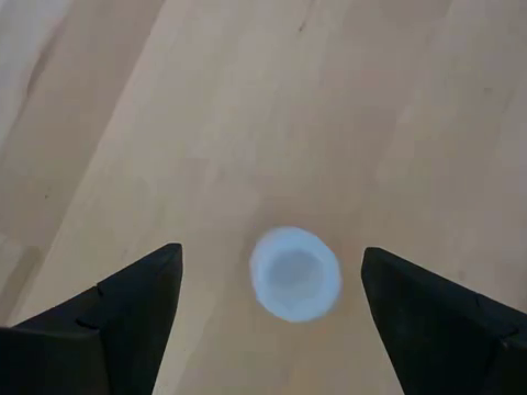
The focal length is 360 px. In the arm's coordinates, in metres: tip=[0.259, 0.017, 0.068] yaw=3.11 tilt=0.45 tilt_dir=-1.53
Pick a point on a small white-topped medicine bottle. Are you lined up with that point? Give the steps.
Small white-topped medicine bottle: pixel (295, 274)
Where the gripper would land: (266, 252)
Offset right in the picture: about 0.014 m
Offset up in the picture: about -0.012 m
Picture right, in the arm's axes = (cos(yaw), sin(yaw)) = (cos(3.11), sin(3.11)) = (-1.000, 0.032)
Picture up, in the arm's axes = (-sin(yaw), cos(yaw)) = (-0.032, -1.000)
Move = offset right * picture right + offset up * picture up = 0.014 * (-1.000, 0.032) + (-0.012) * (-0.032, -1.000) = (-0.014, 0.012) m
New position = tip + move = (0.259, 0.017) + (-0.014, 0.012) = (0.245, 0.029) m
Length of the move = sqrt((-0.014)^2 + 0.012^2) = 0.018 m
Lined up (within 0.02 m)? 0.018 < 0.02, so yes
